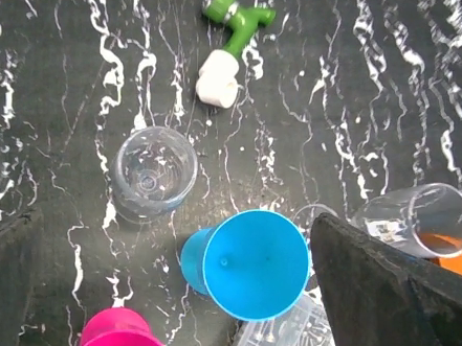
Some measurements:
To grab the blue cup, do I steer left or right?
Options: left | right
right
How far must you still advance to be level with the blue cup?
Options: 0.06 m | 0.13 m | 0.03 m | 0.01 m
0.13 m
